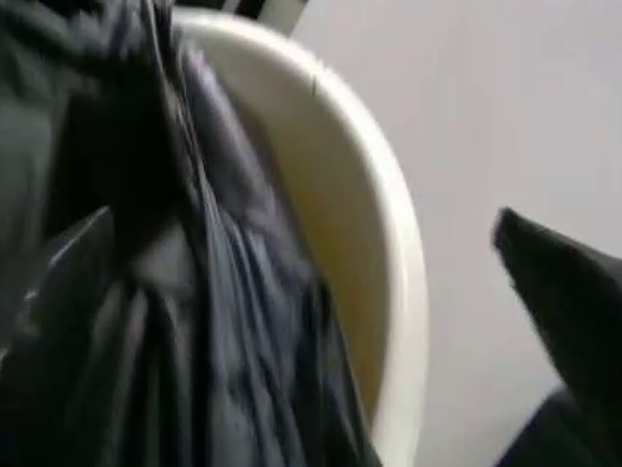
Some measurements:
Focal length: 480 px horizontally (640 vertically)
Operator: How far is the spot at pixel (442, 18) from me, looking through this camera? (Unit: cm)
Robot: Close to 63.1 cm.
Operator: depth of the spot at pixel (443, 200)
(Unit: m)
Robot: Its depth is about 0.565 m.
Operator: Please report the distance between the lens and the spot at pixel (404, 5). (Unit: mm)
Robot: Approximately 684 mm.
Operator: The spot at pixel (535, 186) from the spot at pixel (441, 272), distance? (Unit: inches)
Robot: Roughly 4.5 in in a straight line.
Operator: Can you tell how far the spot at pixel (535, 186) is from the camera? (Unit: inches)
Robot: Roughly 19.7 in.
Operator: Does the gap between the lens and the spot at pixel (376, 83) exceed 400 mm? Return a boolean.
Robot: True
